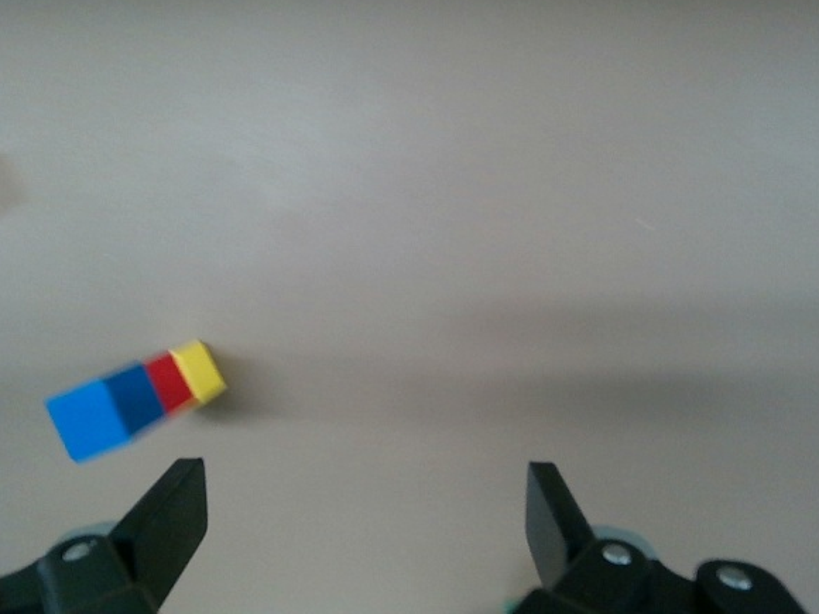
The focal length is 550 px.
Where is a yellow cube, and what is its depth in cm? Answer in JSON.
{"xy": [196, 366], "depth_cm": 49.7}
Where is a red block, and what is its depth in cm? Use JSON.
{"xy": [171, 388], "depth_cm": 44.9}
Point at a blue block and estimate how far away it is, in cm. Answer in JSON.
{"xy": [84, 412], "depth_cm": 38.4}
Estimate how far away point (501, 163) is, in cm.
47.4
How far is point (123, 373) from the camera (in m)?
0.407
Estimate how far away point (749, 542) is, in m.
0.489
